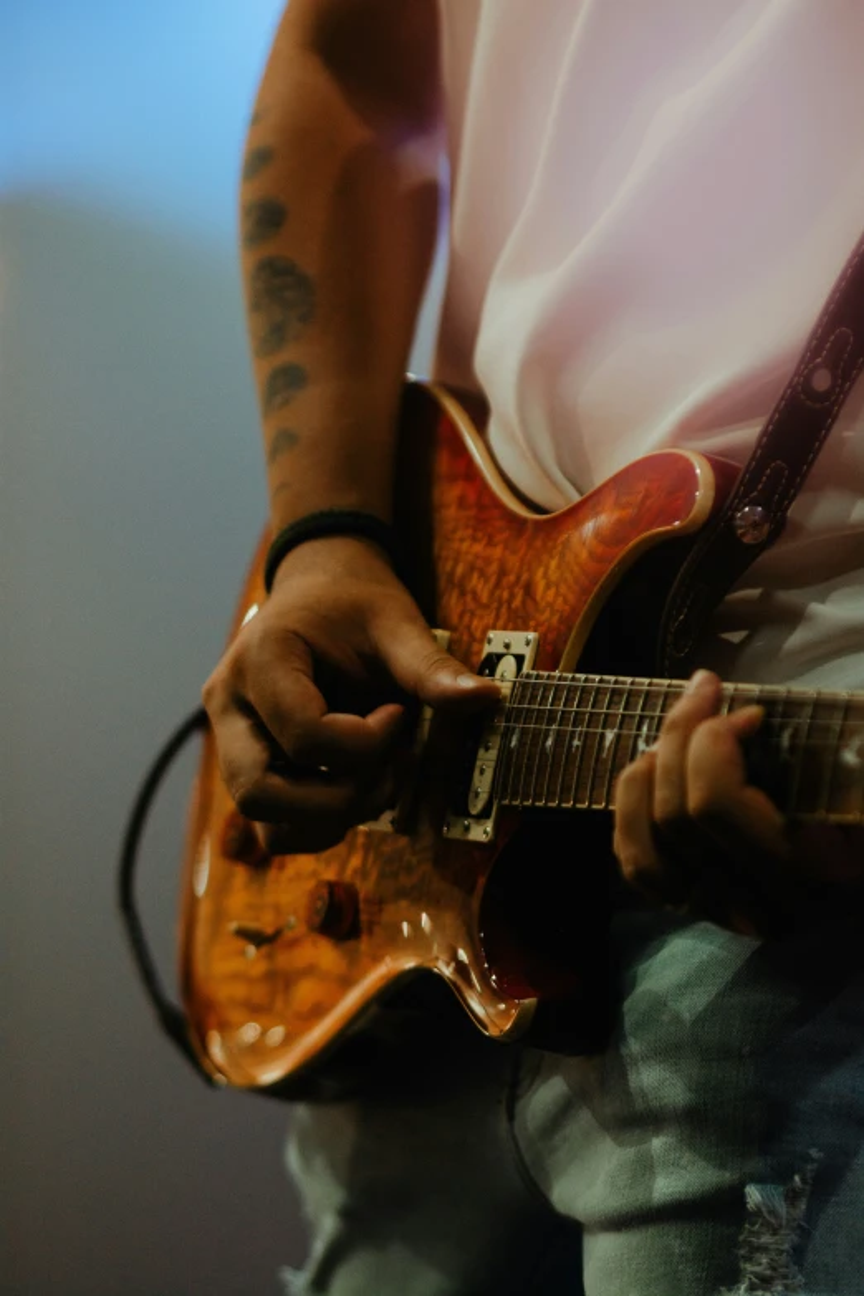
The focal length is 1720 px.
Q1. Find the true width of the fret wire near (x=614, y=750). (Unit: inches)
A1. 0.1in

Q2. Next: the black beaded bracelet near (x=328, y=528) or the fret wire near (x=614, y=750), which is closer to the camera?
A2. the fret wire

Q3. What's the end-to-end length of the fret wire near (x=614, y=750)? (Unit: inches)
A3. 2.1in

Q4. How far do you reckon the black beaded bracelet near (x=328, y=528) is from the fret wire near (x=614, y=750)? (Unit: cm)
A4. 23.5cm

